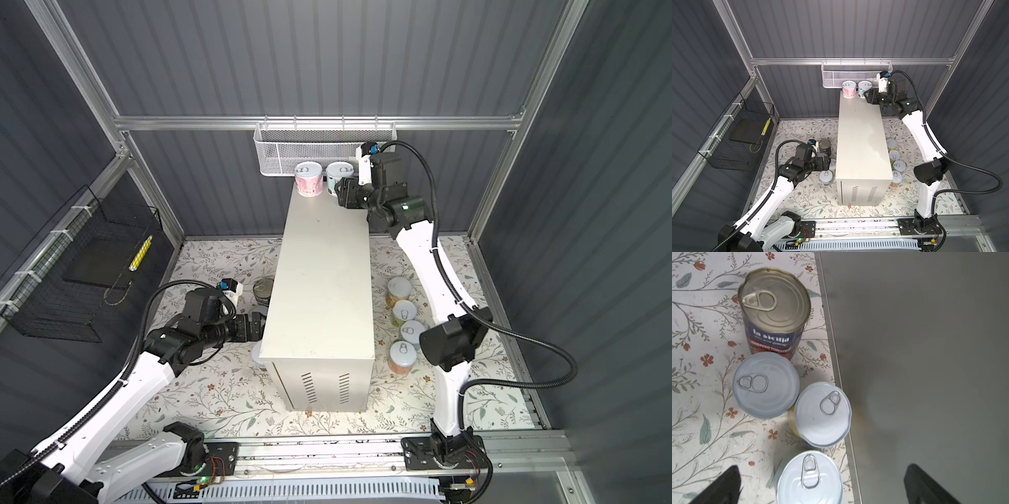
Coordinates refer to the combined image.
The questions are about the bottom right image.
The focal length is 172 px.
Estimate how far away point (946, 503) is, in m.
0.067
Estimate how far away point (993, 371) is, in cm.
10.8
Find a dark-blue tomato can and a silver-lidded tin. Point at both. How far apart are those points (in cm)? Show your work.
Dark-blue tomato can: pixel (775, 311), depth ≈ 17.9 cm
Silver-lidded tin: pixel (809, 490), depth ≈ 18.7 cm
Difference across the image ≈ 18.3 cm
Depth difference = 18.7 - 17.9 = 0.8 cm
Total distance = sqrt(difference across the image^2 + depth difference^2) = sqrt(18.3^2 + 0.8^2) = 18.3 cm
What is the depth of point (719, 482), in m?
0.078
